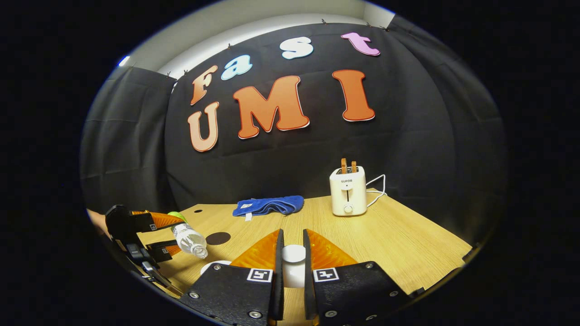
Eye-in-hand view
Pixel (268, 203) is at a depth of 61.7 centimeters.
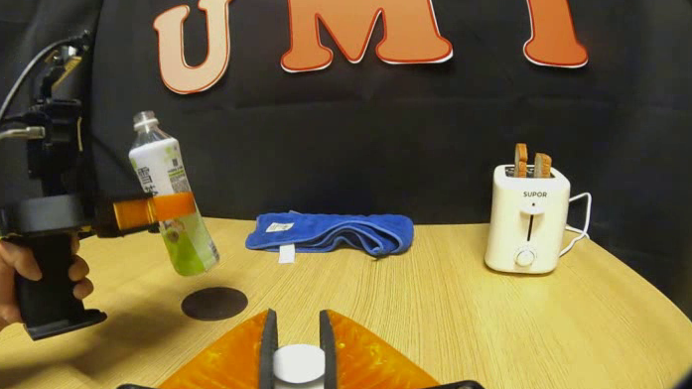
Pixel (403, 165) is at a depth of 65.0 centimeters.
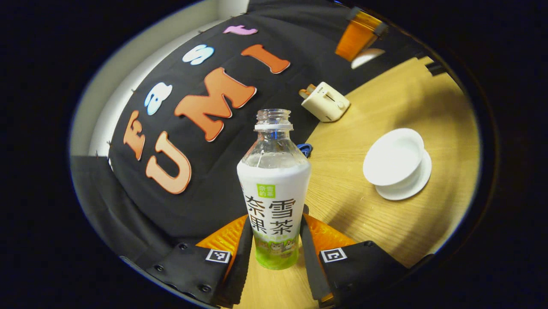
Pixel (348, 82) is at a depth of 52.0 centimeters.
